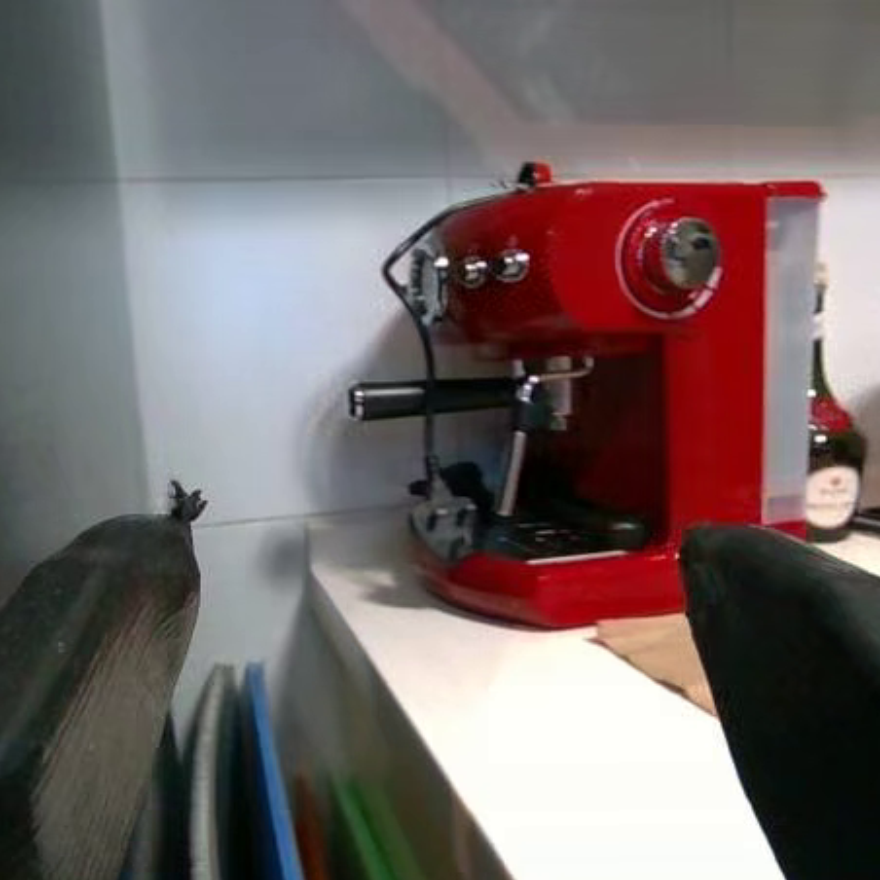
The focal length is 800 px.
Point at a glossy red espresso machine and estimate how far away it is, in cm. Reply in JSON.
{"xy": [639, 306], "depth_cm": 49.6}
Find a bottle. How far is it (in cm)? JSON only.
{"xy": [834, 442], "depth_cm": 66.5}
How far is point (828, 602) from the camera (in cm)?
7.3
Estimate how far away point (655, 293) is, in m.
0.494
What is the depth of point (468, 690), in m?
0.417
